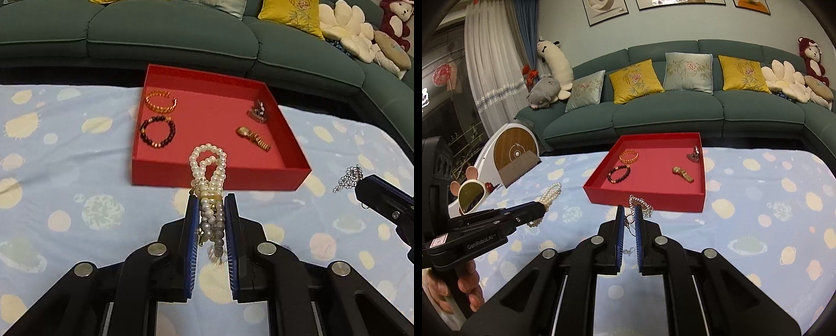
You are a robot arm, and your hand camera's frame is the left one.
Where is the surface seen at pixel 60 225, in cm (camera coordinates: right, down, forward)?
(-16.6, 6.9, 23.2)

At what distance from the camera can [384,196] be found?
131mm

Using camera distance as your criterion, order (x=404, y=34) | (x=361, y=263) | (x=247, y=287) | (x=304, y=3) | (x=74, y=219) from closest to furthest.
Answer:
(x=247, y=287) < (x=74, y=219) < (x=361, y=263) < (x=304, y=3) < (x=404, y=34)

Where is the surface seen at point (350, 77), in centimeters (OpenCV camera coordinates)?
(76.2, -46.0, 104.5)

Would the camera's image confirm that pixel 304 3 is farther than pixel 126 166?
Yes

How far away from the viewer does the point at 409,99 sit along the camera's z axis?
935 mm

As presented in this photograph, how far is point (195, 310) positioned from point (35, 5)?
4.172 feet

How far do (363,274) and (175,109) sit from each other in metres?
0.410

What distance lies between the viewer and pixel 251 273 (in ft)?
0.241

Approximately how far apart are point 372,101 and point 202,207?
1.301 metres

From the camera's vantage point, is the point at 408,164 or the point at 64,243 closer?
the point at 64,243

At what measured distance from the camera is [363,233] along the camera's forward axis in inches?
12.56

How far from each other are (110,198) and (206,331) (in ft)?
0.612

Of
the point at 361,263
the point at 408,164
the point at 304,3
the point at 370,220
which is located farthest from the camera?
the point at 304,3

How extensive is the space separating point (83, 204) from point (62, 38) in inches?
31.60

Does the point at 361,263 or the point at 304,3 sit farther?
the point at 304,3

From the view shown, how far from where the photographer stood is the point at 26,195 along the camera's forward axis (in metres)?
0.238

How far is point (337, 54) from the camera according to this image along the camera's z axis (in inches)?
41.39

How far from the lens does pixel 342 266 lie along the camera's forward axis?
0.219 feet

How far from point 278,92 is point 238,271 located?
1.348 meters

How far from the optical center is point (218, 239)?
0.387 ft

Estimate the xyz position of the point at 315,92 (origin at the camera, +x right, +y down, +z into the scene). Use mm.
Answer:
(568, -389, 1125)

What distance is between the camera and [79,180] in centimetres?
27.7
